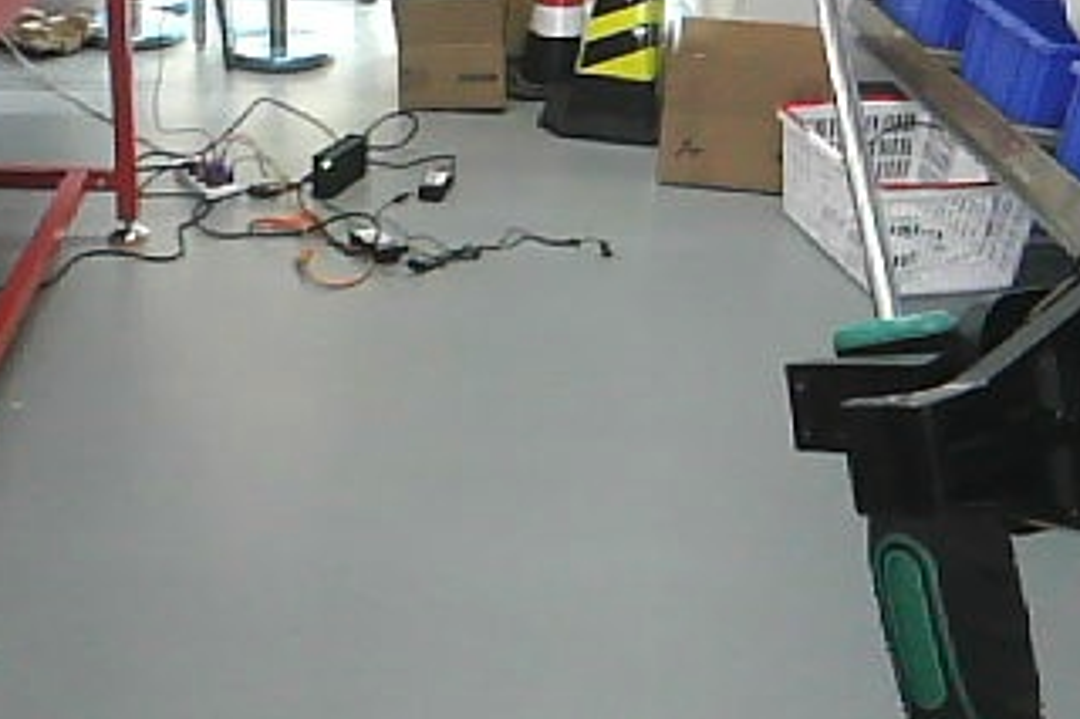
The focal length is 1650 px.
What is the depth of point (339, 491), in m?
2.455
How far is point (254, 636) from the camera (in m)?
2.117
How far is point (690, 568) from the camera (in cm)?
226.3
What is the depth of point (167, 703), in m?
2.013
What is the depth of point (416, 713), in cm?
201.1
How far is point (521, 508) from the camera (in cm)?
246.6
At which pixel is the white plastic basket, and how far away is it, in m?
(950, 221), 3.114 m
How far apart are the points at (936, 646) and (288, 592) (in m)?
1.850
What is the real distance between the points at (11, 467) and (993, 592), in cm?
219.1
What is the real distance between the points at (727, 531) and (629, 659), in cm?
32.1
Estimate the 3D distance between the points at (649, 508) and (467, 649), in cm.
44.1
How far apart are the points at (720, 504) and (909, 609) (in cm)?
206.4
